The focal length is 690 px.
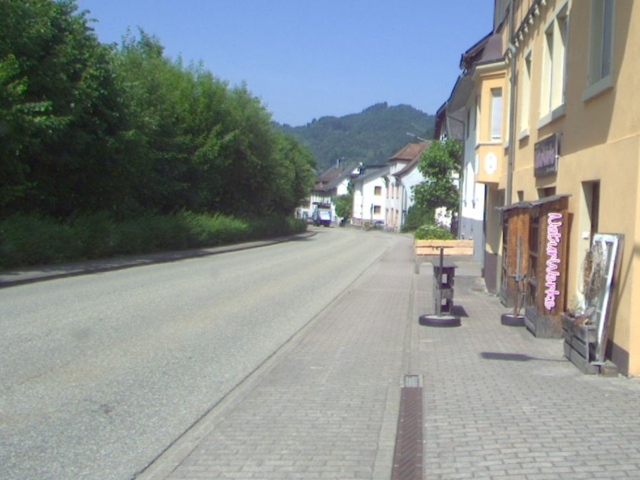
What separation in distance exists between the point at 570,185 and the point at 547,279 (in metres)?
1.39

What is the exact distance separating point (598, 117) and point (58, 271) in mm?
14685

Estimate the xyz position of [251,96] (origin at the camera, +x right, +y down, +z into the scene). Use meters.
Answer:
(-4.07, -8.60, 44.17)

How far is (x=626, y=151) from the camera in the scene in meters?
6.91

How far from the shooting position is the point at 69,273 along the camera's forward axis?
18576 mm

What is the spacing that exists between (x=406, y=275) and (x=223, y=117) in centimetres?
2204

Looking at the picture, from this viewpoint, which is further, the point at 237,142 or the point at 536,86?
the point at 237,142

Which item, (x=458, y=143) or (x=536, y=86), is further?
(x=458, y=143)

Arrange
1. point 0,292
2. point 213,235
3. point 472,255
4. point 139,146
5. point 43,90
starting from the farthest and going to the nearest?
point 213,235 → point 139,146 → point 472,255 → point 43,90 → point 0,292

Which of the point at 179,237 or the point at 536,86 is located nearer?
the point at 536,86

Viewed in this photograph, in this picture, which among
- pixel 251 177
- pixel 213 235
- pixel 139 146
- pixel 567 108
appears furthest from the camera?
pixel 251 177

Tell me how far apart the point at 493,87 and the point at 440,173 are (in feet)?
73.4

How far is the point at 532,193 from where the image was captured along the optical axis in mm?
12762

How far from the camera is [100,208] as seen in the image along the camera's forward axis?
1138 inches

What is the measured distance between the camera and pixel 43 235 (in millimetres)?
20044

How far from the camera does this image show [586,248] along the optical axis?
8.77 metres

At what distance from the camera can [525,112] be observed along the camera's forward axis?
1445 centimetres

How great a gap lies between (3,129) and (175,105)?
1821 centimetres

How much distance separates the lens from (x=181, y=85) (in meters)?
40.3

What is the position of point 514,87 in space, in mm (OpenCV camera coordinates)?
(4923, -3698, 16930)

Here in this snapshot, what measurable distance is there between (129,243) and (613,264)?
20.9 m

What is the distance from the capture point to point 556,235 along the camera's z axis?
9.04 metres

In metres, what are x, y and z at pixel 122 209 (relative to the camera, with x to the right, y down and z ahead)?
(-9.32, -1.43, 35.29)
